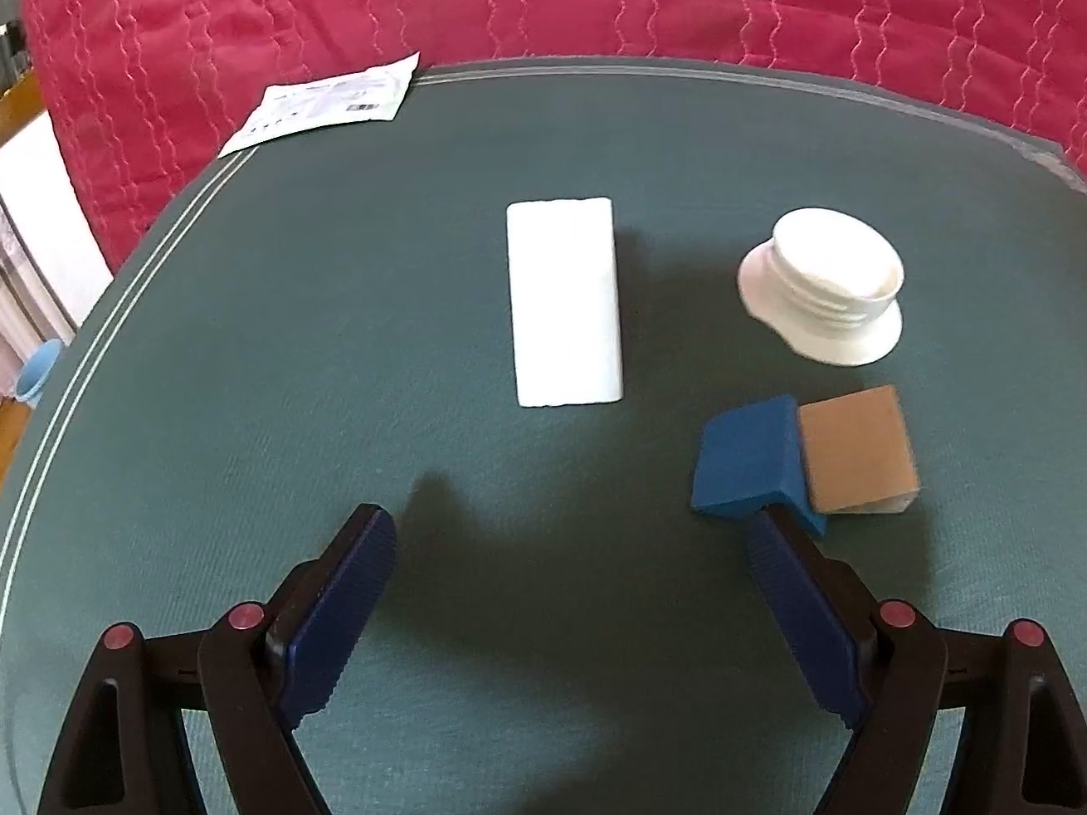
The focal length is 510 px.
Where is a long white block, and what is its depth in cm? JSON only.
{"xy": [564, 300], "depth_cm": 14.1}
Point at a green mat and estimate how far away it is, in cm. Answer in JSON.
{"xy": [423, 251], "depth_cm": 20.2}
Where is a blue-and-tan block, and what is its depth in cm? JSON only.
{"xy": [809, 458], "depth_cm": 11.4}
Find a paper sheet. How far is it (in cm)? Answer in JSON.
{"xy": [324, 105], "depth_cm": 30.5}
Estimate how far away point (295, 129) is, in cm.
29.0
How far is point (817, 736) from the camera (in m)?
0.09
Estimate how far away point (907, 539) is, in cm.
11.9
